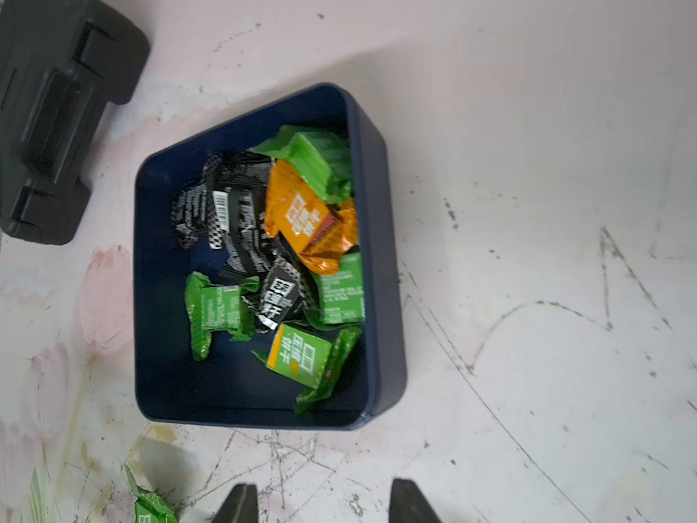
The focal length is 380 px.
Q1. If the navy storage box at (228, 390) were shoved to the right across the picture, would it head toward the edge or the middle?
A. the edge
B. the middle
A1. B. the middle

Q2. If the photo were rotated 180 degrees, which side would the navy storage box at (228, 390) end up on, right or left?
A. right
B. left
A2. A. right

